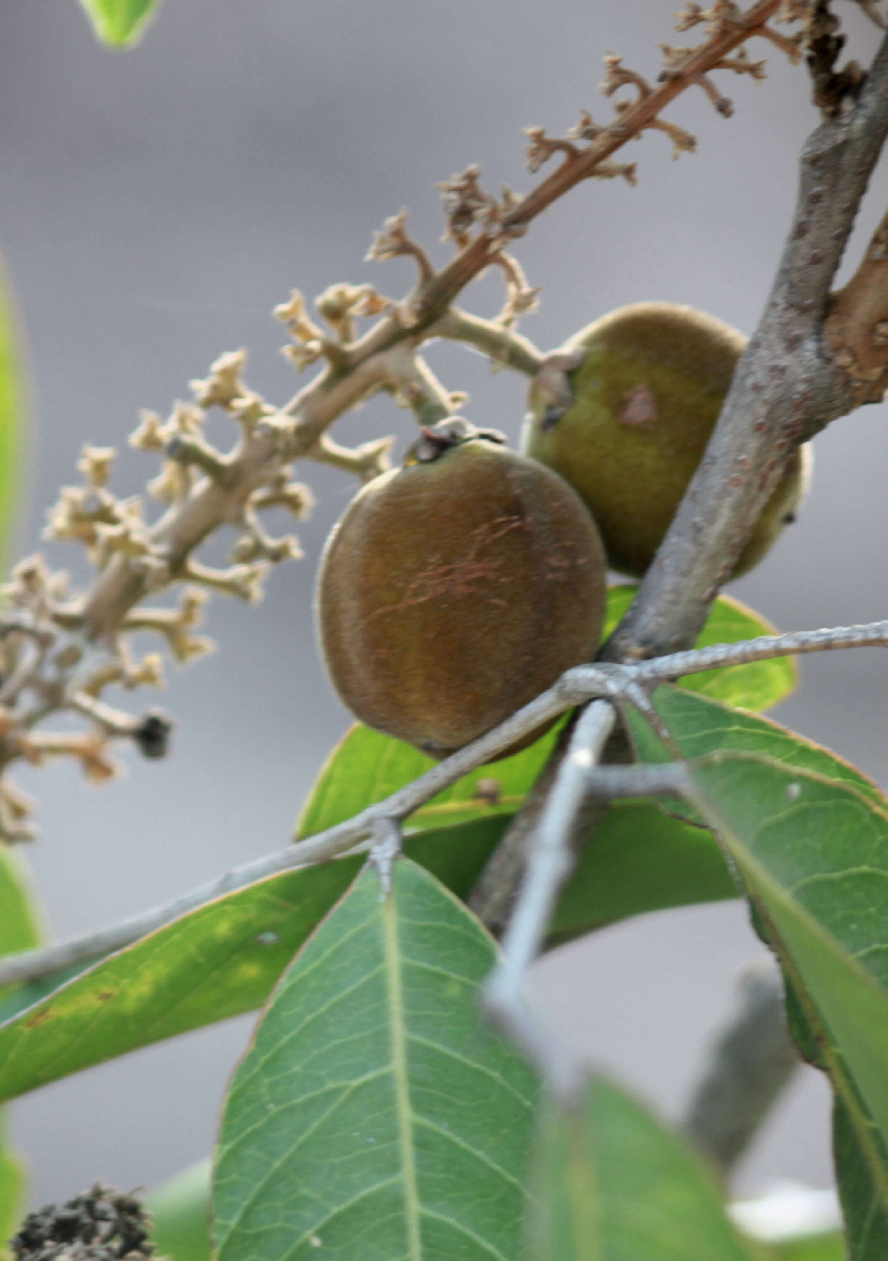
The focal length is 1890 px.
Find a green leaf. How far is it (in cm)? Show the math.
Location: (297, 902)
Edges: (0, 1034), (832, 757)
Size in pixels = sqrt((832 - 0)**2 + (1034 - 757)**2) = 877 px
Actual size ~ 10.5 cm
Distance from the camera = focal length * actual size / size in pixels = 1890 * 10.5 / 877 = 22.6 cm
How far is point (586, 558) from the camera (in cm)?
21.7
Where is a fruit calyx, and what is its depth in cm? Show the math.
Location: (448, 439)
Edges: (408, 450), (500, 430)
Size in pixels = sqrt((500 - 408)**2 + (450 - 430)**2) = 94 px
Actual size ~ 1.1 cm
Distance from the camera = focal length * actual size / size in pixels = 1890 * 1.1 / 94 = 22.1 cm
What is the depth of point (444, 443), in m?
0.220
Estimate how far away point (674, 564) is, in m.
0.217
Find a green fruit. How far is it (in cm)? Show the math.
Location: (458, 589)
Edges: (387, 733), (523, 458)
Size in pixels = sqrt((523 - 387)**2 + (733 - 458)**2) = 307 px
Actual size ~ 3.5 cm
Distance from the camera = focal length * actual size / size in pixels = 1890 * 3.5 / 307 = 21.5 cm
